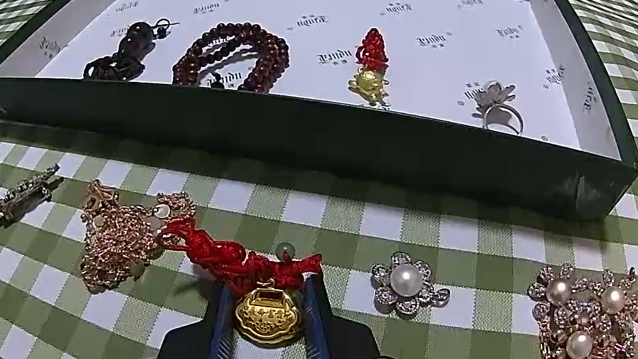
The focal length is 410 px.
If this camera image were flipped horizontally once, which side of the pearl flower brooch at (406, 287) would the gold charm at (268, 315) be on: right or left?
right
From the camera, which is not to the left of the other, the bigger pearl cluster brooch at (585, 317) or the gold brooch at (123, 242)?
the bigger pearl cluster brooch
Suppose a person claims the gold brooch at (123, 242) is closer to the lens than the bigger pearl cluster brooch at (585, 317). Is that person right or wrong?
wrong
Always grabbing the leftmost remaining item in view, which of the pearl flower brooch at (406, 287) or the gold charm gets picked second?
the pearl flower brooch
Suppose a straight sweep across the picture passes the bigger pearl cluster brooch at (585, 317) and then the gold brooch at (123, 242). Does it end on the left or right side?
left
